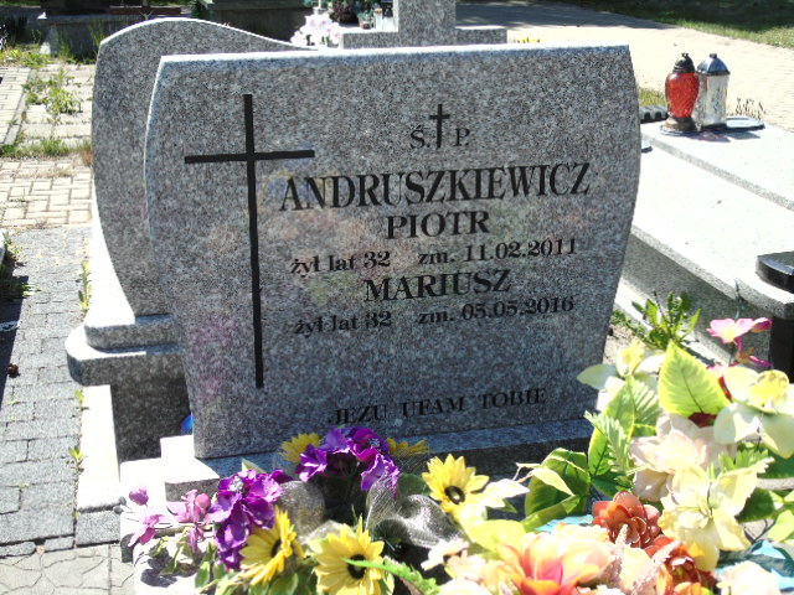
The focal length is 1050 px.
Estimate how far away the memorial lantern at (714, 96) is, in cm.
468.1
